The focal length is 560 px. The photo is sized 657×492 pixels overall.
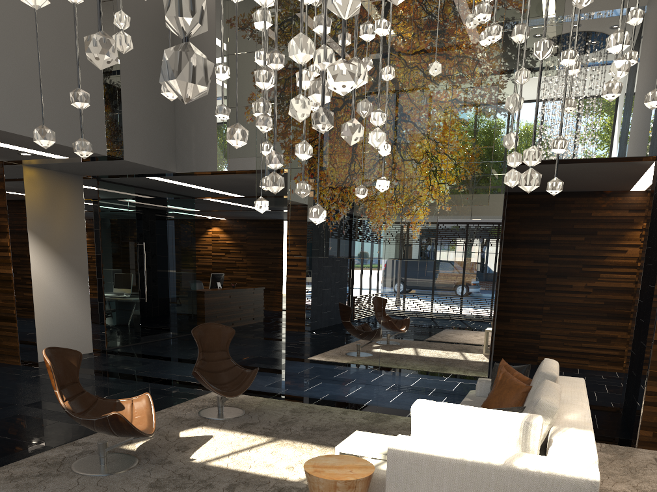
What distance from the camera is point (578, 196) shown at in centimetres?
922

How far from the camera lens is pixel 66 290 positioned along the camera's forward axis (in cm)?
884

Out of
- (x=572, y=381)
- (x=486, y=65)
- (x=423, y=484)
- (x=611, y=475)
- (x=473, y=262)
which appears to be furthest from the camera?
(x=473, y=262)

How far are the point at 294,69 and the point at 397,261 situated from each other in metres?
2.48

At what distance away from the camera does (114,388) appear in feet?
21.9

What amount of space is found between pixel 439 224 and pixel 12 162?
579 centimetres

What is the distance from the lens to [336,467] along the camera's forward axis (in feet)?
9.44

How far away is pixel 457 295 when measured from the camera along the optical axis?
6.97 metres

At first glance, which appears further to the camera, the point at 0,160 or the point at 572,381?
the point at 0,160

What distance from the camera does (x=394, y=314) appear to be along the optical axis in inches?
286

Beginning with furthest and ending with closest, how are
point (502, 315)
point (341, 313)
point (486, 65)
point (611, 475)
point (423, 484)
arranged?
point (502, 315), point (341, 313), point (486, 65), point (611, 475), point (423, 484)

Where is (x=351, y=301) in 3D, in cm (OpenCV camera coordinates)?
(31, 73, 750)

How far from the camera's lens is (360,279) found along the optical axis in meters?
7.46

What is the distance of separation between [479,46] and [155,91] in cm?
437

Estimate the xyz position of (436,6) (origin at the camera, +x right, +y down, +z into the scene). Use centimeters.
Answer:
(108, -231, 629)

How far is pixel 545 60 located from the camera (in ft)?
22.1

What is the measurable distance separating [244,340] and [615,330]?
6677mm

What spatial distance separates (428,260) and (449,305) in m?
0.61

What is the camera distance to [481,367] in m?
6.81

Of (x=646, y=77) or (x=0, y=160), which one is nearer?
(x=646, y=77)

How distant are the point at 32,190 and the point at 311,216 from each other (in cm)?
842

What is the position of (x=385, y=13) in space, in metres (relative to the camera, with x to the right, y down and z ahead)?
(0.59, -2.32, 6.50)

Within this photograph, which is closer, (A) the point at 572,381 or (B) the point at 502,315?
(A) the point at 572,381
